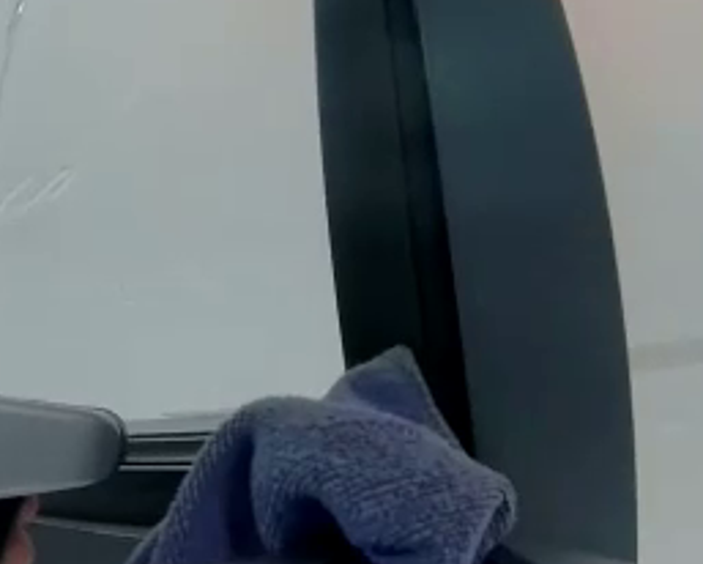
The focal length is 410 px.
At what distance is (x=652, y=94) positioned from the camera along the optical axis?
215 mm

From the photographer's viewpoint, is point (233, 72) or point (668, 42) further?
point (233, 72)

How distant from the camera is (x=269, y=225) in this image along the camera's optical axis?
275 millimetres

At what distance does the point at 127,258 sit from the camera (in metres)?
0.305

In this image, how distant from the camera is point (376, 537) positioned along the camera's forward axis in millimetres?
81

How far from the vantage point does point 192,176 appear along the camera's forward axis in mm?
296

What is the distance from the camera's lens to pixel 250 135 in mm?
287

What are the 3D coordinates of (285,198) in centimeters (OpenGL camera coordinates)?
(-4.3, 5.4, -27.4)

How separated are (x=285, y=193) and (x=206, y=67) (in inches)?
5.15

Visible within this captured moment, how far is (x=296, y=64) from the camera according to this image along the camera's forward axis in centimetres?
28.5

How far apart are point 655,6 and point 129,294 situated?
431mm

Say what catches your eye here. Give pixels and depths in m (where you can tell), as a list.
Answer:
- post (452, 143)
- cloth (359, 499): 0.085 m

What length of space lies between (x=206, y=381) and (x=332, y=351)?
9.3 centimetres

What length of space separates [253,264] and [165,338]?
8.5cm

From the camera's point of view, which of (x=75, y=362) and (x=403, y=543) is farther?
(x=75, y=362)

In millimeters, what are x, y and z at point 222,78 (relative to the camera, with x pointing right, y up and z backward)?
(-98, 151, -300)

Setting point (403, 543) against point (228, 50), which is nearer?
point (403, 543)

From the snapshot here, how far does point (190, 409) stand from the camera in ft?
0.912
